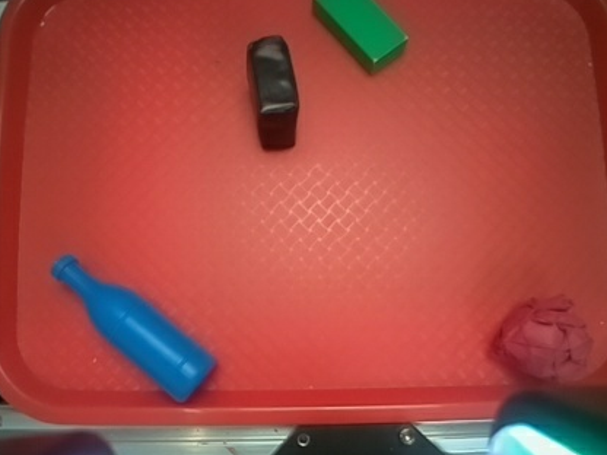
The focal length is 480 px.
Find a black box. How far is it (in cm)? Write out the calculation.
Pixel: (275, 89)
Endpoints: (266, 37), (284, 149)
Span in the image = sqrt((284 - 266)**2 + (149 - 37)**2) = 113 px
Real span ~ 6.2 cm
Depth = focal length * real span / span in the image = 480 * 6.2 / 113 = 26.3 cm
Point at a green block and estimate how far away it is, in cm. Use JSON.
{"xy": [361, 25], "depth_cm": 29.5}
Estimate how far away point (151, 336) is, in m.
0.266
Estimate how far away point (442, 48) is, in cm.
30.7
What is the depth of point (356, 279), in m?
0.293
